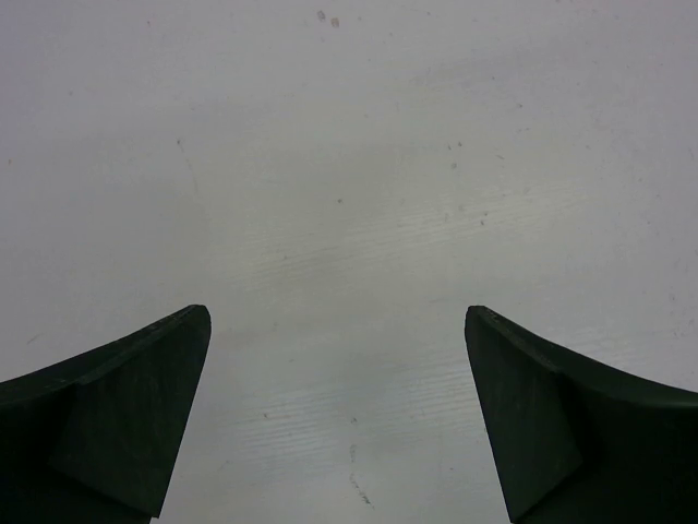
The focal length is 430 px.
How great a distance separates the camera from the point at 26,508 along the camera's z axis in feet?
0.232

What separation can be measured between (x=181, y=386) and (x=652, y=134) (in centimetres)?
34.3

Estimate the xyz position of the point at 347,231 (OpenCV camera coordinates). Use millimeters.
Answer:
(-3, -25, 299)

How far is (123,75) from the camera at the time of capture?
306mm

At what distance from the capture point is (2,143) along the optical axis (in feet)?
0.998

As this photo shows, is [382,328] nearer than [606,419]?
No

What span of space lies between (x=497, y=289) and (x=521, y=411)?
0.206 meters

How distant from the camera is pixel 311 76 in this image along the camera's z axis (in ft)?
0.999

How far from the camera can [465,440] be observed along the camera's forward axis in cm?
29.2

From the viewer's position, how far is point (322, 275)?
0.298 meters

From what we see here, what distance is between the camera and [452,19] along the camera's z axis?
0.306m

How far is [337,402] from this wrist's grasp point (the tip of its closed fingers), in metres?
0.163

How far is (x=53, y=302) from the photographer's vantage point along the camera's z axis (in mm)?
299

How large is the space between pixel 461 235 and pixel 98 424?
0.254m

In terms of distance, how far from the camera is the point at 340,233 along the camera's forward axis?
0.982ft

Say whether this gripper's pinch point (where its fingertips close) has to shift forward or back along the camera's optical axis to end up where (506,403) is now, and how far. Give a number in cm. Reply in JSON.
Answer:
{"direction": "back", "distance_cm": 4.0}

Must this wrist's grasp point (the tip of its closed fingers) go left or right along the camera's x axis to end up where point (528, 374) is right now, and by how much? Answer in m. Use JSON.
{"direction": "right", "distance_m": 0.046}

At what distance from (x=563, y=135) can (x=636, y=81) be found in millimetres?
67

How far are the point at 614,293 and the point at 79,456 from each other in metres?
0.320

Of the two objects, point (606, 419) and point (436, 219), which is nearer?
point (606, 419)

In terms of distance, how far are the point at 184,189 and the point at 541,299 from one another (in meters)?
0.263

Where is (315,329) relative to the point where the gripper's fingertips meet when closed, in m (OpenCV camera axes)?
(-0.019, 0.026, 0.147)

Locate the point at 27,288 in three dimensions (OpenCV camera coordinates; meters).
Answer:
(-0.231, 0.015, 0.300)

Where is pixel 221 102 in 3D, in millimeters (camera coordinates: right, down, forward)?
(-93, -119, 304)
